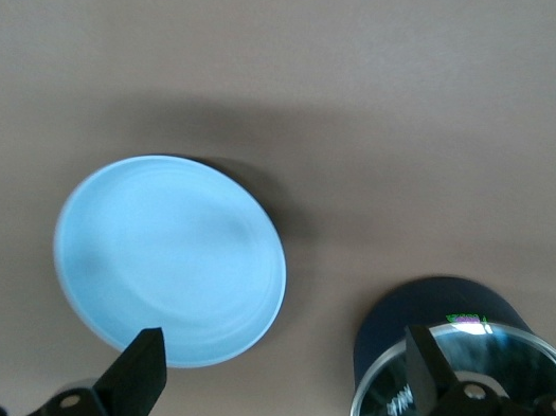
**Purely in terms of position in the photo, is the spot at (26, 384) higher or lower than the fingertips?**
Lower.

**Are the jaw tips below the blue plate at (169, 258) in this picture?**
Yes.

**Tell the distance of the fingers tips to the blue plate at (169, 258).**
9.4 inches.

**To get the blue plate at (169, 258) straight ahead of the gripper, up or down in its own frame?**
Down.

